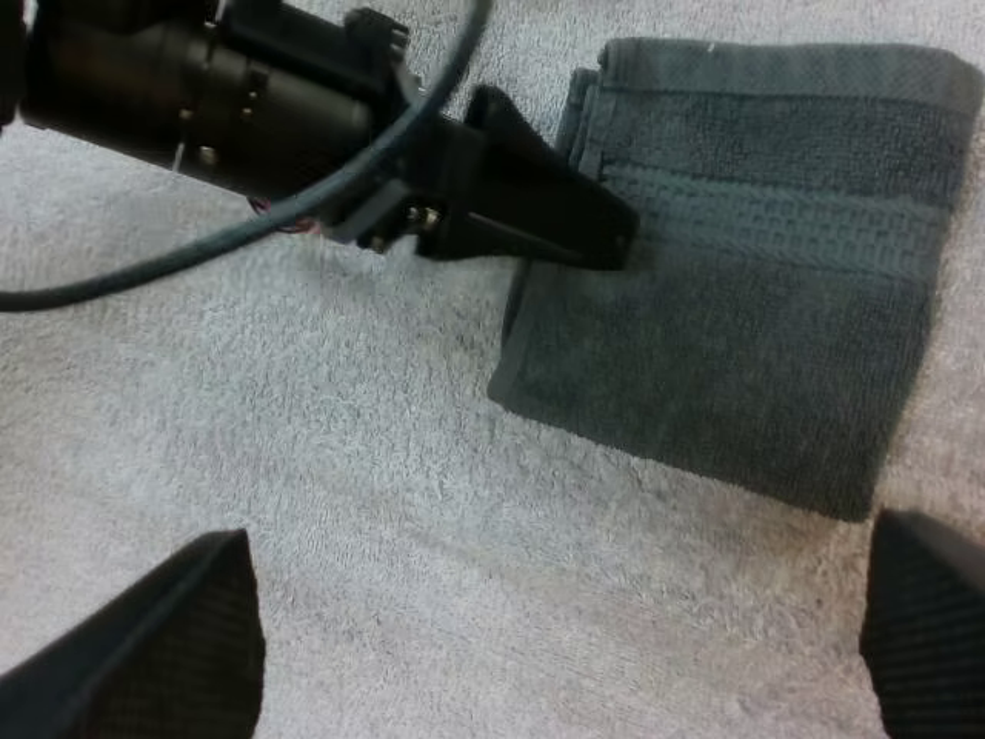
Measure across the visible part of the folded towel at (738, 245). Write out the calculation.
True span ~ 16.7 cm
Opposite edges: (676, 465), (796, 46)
Span in pixels = sqrt((796 - 676)**2 + (465 - 46)**2) = 436 px
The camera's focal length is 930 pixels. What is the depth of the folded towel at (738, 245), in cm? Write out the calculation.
Distance = focal length * true span / span in pixels = 930 * 16.7 / 436 = 35.6 cm
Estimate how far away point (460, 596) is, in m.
0.38
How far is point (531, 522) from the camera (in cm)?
37.0
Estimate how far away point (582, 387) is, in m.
0.37
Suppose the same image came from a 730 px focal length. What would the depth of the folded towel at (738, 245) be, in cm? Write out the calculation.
Distance = focal length * true span / span in pixels = 730 * 16.7 / 436 = 28.0 cm
